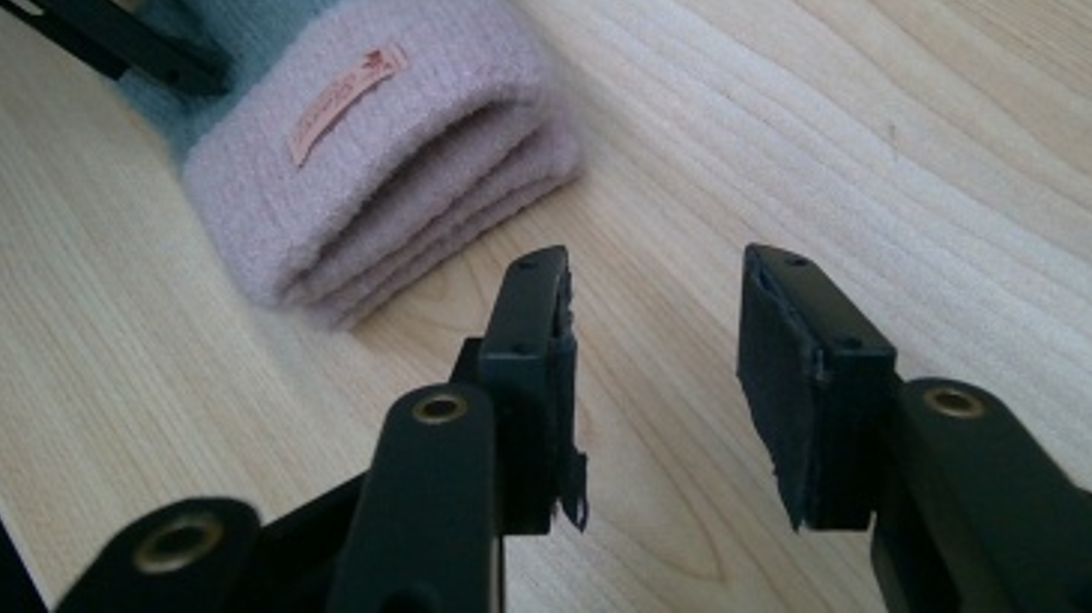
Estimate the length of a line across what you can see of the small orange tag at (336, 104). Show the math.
Actual size ≈ 3.0 cm
Endpoints: (292, 147), (396, 48)
Size in pixels = sqrt((396 - 292)^2 + (147 - 48)^2) = 144 px
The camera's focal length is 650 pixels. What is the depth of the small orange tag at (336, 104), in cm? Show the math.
Depth = focal length * actual size / size in pixels = 650 * 3.0 / 144 = 13.5 cm
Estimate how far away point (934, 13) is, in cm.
16.5
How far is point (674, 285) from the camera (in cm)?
15.3
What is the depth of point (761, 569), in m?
0.133
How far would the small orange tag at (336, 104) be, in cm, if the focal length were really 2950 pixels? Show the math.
Depth = focal length * actual size / size in pixels = 2950 * 3.0 / 144 = 61.5 cm
